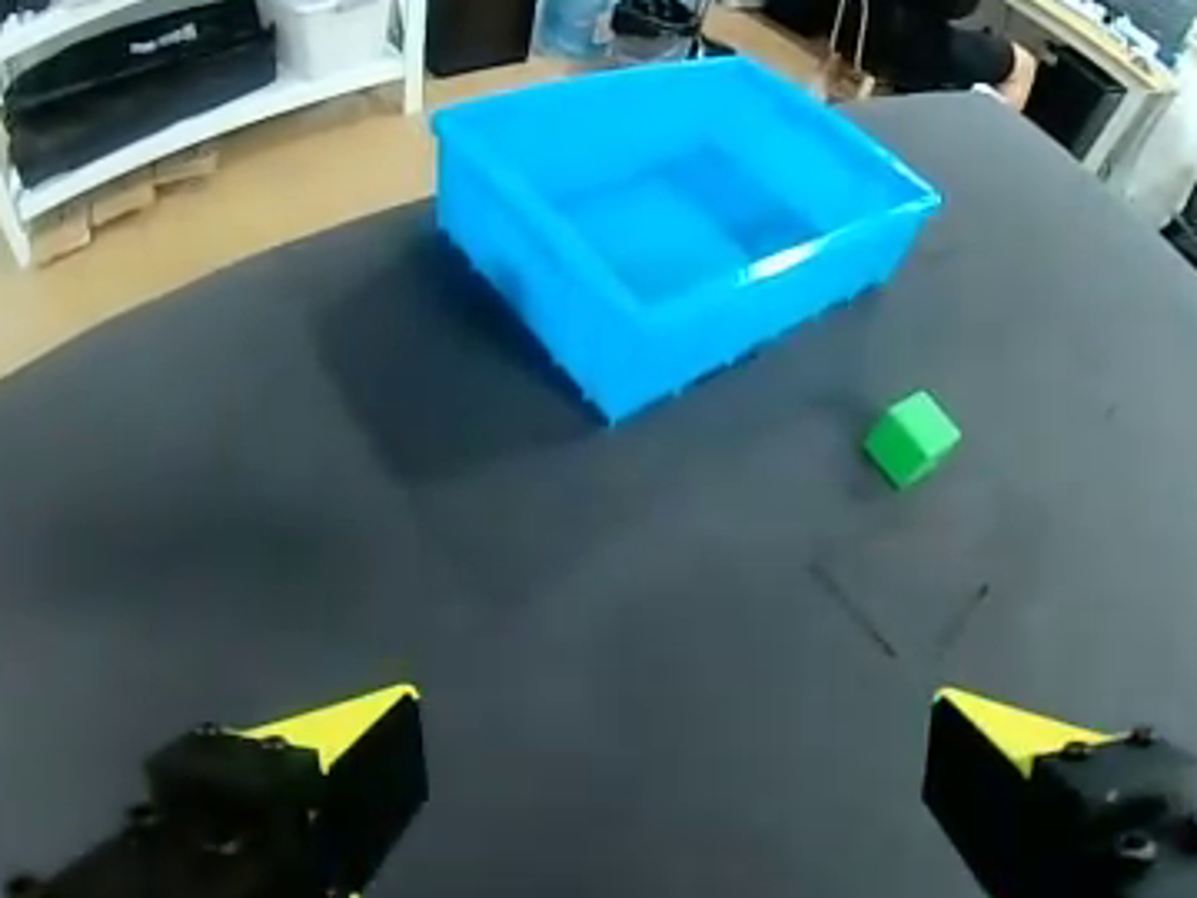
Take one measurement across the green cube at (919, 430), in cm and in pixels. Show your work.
Physical span ~ 4.1 cm
Opposite edges: (880, 470), (942, 409)
Span in the image = sqrt((942 - 880)**2 + (470 - 409)**2) = 87 px
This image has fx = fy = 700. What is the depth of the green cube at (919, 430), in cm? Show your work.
Distance from the camera = focal length * physical span / span in the image = 700 * 4.1 / 87 = 33.0 cm
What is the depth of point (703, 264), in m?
0.37
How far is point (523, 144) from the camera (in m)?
0.34
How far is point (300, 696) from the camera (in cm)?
20.6
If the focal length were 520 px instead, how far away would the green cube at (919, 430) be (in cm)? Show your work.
Distance from the camera = focal length * physical span / span in the image = 520 * 4.1 / 87 = 24.5 cm
